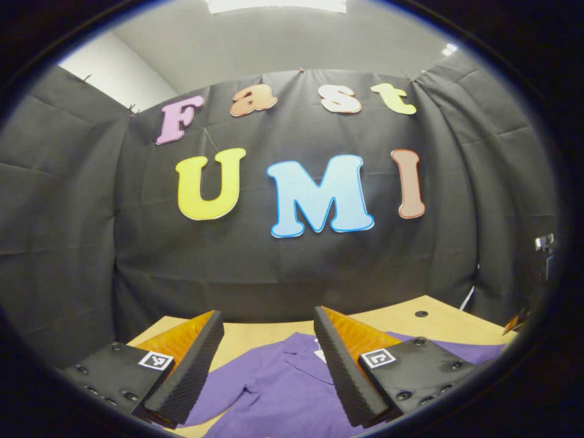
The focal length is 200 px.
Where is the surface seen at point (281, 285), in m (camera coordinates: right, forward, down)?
(-0.035, 0.729, 0.296)

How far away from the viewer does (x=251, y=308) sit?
72.1 centimetres

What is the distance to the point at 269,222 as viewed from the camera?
2.477 feet

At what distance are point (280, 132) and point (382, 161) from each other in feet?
1.589

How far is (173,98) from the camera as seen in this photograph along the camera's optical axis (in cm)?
97.7

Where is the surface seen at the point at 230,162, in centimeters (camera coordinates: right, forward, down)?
(-26.9, 81.0, -29.3)

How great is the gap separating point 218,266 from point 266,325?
0.337m

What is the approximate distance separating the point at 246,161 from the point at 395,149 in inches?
27.24

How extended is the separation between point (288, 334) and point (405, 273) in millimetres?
580

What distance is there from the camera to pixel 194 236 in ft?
2.510

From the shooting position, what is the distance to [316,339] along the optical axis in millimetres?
518

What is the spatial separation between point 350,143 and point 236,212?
23.60 inches

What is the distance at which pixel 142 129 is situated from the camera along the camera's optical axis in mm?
915

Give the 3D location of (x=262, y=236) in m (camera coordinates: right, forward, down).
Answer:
(-0.114, 0.749, 0.077)

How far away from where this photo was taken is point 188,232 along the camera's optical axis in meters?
0.770

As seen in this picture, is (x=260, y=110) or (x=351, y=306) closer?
(x=351, y=306)

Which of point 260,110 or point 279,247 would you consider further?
point 260,110

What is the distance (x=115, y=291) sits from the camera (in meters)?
0.707

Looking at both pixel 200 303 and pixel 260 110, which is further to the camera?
pixel 260 110

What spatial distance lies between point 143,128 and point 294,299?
151.9 centimetres

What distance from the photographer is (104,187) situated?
763 mm
